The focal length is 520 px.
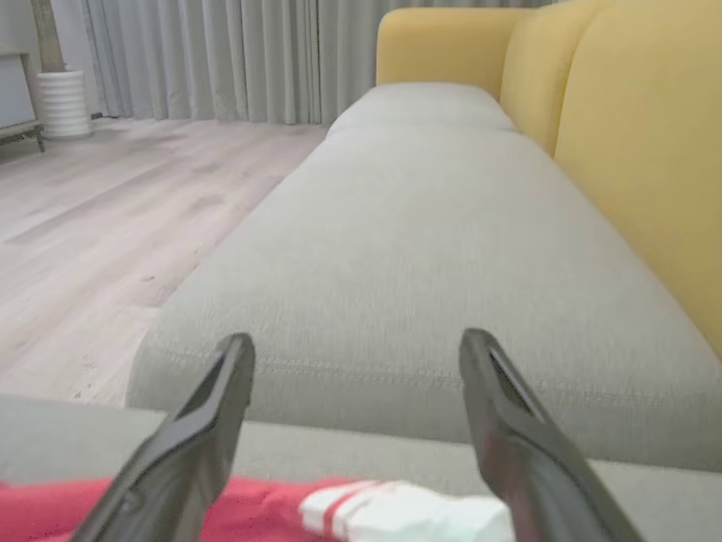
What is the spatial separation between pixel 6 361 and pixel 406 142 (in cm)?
92.2

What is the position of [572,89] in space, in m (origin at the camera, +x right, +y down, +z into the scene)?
(0.498, -0.427, 1.249)

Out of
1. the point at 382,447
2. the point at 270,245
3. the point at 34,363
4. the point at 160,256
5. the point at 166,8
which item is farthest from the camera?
the point at 166,8

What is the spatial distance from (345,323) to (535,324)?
0.170 m

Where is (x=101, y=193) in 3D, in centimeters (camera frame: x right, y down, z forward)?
(-100.5, -29.8, 199.2)

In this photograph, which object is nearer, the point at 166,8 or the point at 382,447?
the point at 382,447

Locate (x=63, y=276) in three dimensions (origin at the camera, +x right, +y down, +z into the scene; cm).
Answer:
(-78.8, 1.4, 134.1)

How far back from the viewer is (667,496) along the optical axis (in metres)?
0.273

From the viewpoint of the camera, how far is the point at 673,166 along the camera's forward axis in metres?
0.672

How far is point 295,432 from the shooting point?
326 millimetres

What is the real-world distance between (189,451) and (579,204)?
820 mm

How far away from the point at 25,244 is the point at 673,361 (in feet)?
5.529

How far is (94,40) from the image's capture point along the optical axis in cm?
342.8

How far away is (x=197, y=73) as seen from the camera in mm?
3442

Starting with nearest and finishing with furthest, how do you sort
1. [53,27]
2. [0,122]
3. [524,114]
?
1. [524,114]
2. [0,122]
3. [53,27]

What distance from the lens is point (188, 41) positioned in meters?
3.349

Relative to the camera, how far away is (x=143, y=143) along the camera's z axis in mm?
2837

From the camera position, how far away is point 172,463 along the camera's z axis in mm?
74

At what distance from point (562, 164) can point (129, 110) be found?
3251mm

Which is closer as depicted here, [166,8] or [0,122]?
[0,122]

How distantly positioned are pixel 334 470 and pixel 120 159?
8.524 ft

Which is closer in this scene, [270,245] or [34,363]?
[270,245]

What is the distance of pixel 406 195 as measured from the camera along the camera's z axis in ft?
2.460
